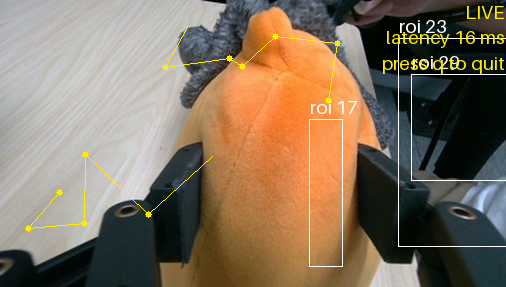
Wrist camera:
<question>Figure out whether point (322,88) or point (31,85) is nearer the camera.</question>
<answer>Point (322,88).</answer>
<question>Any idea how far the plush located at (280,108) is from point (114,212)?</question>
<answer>Roughly 57 mm.</answer>
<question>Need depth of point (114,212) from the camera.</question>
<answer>Roughly 64 mm.</answer>
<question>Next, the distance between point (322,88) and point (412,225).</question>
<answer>Roughly 51 mm.</answer>
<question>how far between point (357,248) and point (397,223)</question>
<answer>Roughly 24 mm.</answer>
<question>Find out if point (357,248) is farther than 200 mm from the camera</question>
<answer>No.</answer>
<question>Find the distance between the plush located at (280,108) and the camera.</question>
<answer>Roughly 86 mm.</answer>
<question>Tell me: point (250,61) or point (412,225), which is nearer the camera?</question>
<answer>Point (412,225).</answer>
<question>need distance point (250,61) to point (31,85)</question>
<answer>Roughly 284 mm.</answer>
